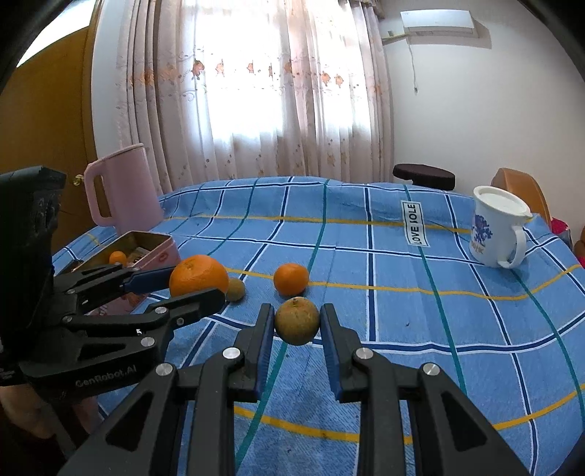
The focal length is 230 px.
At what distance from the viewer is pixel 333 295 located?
0.231 meters

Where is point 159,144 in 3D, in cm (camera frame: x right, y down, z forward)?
(-66.4, -52.7, 86.6)

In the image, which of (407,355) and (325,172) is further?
(325,172)

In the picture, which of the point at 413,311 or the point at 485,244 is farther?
the point at 485,244

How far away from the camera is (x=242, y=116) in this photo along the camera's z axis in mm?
1128

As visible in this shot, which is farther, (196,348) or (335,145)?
(335,145)

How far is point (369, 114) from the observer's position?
1.730 meters

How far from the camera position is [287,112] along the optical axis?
4.091 ft

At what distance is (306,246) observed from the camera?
32.6 cm

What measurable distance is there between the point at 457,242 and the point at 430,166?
2214 millimetres

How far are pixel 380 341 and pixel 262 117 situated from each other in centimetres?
140.6

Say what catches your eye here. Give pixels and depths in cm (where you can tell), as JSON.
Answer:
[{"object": "small brownish-green fruit", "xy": [236, 289], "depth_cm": 23.2}, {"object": "pink jug", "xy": [121, 183], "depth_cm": 38.9}, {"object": "blue checked cloth", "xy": [366, 256], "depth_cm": 28.7}, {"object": "small orange", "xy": [291, 278], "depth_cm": 22.8}, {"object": "white mug", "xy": [497, 231]}]

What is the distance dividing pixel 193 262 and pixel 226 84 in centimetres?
129.0

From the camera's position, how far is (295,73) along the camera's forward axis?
1.123m

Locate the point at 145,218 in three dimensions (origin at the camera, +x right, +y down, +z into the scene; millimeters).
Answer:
(-365, -82, 456)

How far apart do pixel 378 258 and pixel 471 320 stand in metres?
0.148

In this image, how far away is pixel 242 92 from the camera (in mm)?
1053

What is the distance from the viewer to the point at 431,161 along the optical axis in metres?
1.908
